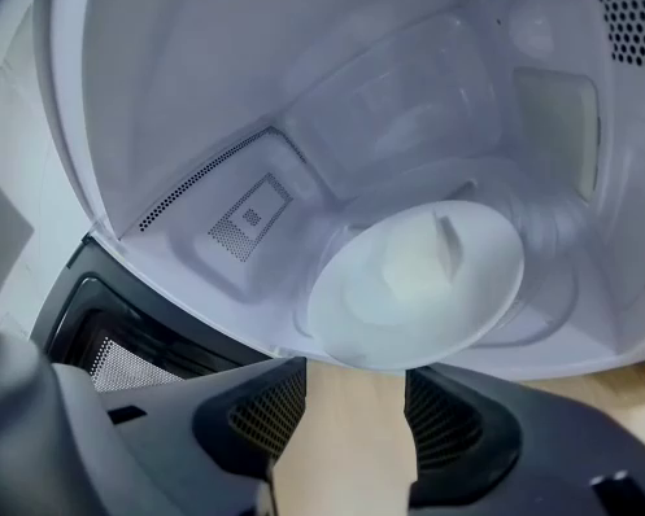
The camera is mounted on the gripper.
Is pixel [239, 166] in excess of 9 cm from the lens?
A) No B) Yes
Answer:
B) Yes
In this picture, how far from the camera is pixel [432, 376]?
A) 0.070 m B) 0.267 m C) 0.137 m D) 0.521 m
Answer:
A) 0.070 m
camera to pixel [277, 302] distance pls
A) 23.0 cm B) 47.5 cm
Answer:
A) 23.0 cm
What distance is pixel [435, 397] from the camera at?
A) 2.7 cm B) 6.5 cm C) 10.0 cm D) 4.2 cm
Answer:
B) 6.5 cm
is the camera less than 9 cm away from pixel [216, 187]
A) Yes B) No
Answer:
B) No
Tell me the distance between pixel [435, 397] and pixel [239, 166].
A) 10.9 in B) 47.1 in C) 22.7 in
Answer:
A) 10.9 in
